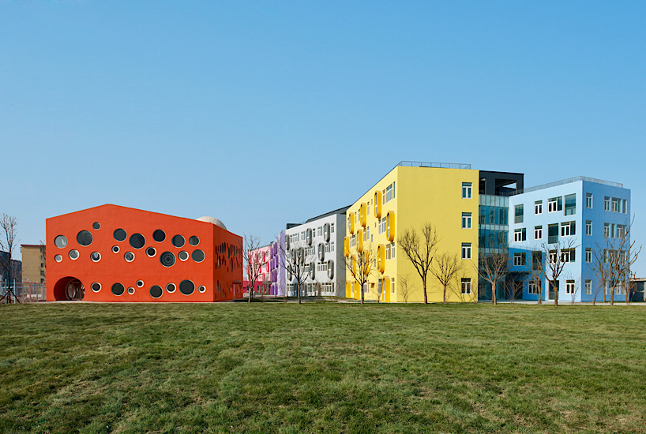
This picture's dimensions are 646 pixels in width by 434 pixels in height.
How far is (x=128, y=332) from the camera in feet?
52.4

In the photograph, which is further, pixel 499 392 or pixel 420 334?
pixel 420 334

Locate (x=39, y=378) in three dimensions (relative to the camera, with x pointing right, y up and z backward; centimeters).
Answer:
(-610, -347, -970)

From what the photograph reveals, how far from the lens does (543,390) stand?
8.74 meters

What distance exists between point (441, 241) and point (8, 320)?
35.3 meters

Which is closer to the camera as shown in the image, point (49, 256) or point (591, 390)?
point (591, 390)

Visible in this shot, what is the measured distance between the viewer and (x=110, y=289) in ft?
138

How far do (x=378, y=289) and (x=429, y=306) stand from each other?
16.2m

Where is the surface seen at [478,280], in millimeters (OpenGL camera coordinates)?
(15430, -6321, -44875)

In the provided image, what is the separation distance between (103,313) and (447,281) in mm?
28643

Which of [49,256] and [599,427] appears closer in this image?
[599,427]

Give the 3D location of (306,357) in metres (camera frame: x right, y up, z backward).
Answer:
(-0.42, -3.64, -11.66)

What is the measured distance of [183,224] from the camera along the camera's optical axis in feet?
143

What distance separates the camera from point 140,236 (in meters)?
42.8

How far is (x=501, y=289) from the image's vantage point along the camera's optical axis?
51031 mm

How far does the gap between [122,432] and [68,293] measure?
43257mm

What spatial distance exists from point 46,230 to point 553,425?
4672cm

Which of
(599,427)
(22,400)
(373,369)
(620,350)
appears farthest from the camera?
(620,350)

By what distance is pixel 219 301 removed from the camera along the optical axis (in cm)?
4641

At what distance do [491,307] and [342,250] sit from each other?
3711 cm

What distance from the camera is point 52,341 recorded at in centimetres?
1383

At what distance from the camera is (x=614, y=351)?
40.3ft

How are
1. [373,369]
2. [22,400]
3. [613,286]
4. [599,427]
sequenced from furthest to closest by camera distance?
1. [613,286]
2. [373,369]
3. [22,400]
4. [599,427]
